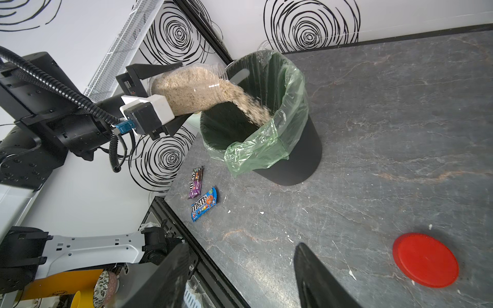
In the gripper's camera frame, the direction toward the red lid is down.
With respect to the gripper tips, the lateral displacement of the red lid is 28 centimeters to the right.
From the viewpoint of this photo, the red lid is 26 centimeters away.
